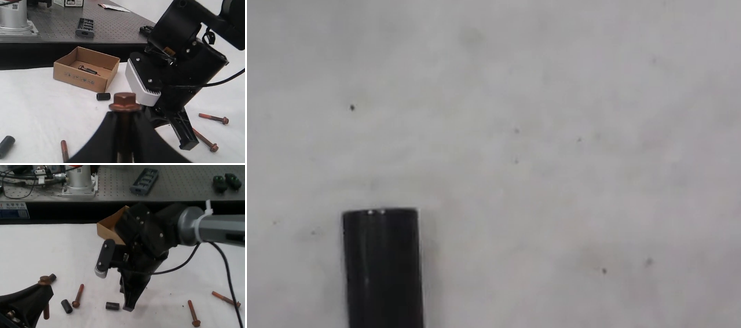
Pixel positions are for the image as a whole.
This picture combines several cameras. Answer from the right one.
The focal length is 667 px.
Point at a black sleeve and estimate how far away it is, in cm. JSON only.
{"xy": [382, 280], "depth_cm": 15.7}
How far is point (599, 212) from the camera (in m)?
0.18
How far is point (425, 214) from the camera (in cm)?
17.1
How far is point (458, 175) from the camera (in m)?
0.17
